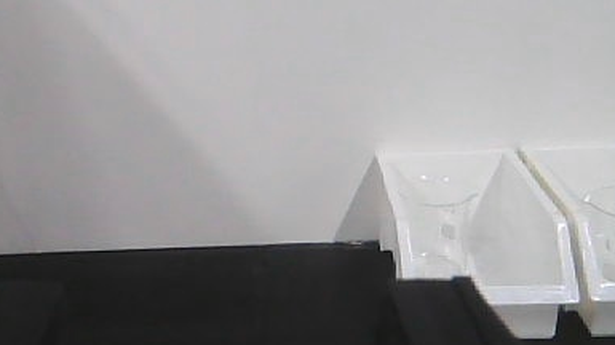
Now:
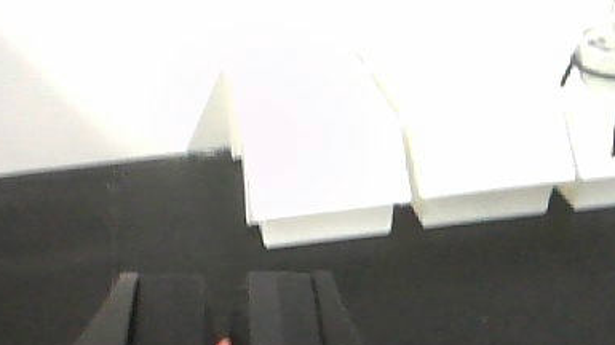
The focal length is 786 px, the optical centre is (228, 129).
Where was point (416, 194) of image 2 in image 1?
[584, 294]
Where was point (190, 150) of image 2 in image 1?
[337, 241]
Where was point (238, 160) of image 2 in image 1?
[388, 251]
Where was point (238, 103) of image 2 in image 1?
[392, 190]
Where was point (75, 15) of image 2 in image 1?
[237, 99]
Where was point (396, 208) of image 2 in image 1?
[561, 310]
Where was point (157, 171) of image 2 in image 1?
[304, 258]
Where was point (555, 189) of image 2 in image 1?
out of view
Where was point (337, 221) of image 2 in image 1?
hidden
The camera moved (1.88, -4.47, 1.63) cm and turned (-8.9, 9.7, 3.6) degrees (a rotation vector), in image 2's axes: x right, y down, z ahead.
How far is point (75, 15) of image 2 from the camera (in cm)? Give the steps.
Same point in image 1: (237, 99)
Lens distortion: small
Without the rotation = (237, 99) rotated by (8.9, -9.7, -3.6) degrees = (96, -23)
Parallax in y = -23 − 15 = -38 px
Pixels from centre = -23 − 129 = -152 px
Depth = (focal length × move down − pixels from centre × move ahead) ÷ parallax = (786 × (-4.47) − (-152) × 1.63) ÷ (-38) = (-3513.42 − (-247.76)) ÷ (-38) = -3265.66 ÷ (-38) = 85.9 cm
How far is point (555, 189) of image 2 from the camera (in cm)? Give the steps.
Same point in image 1: out of view, so can't triangulate
Depth ≈ 83.2 cm
